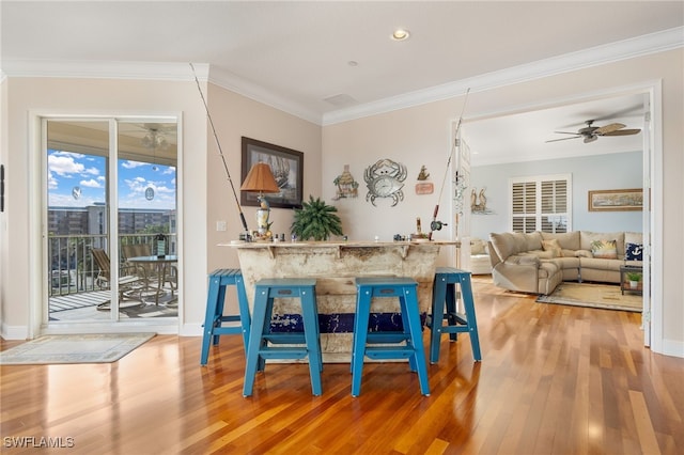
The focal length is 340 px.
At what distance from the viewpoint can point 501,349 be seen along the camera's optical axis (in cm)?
296

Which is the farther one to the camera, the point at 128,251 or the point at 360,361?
the point at 128,251

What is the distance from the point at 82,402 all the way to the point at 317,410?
1.45m

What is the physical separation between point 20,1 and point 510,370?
171 inches

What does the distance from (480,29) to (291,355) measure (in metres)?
2.86

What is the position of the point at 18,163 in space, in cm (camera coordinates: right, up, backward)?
(-310, 61, -326)

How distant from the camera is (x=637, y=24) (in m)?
2.66

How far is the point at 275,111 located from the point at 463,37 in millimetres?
2290

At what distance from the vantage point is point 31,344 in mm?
3092

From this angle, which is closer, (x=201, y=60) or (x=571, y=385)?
(x=571, y=385)

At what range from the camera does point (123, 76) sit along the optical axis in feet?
11.0

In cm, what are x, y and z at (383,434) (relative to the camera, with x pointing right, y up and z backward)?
(21, -106, -173)

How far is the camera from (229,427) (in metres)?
1.80

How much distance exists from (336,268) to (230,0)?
6.68ft

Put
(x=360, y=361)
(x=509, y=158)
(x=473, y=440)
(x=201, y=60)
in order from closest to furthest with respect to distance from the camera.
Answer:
(x=473, y=440) → (x=360, y=361) → (x=201, y=60) → (x=509, y=158)

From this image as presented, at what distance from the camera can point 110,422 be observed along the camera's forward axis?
1.85m

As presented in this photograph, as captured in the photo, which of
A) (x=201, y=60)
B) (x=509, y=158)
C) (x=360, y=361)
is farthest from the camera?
(x=509, y=158)

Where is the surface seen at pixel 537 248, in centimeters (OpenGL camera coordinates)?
(389, -42, -676)

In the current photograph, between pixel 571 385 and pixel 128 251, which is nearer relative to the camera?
pixel 571 385

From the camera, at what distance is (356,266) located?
2.49 meters

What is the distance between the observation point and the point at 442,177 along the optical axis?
393cm

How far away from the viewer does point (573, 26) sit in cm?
269

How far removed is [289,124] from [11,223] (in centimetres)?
302
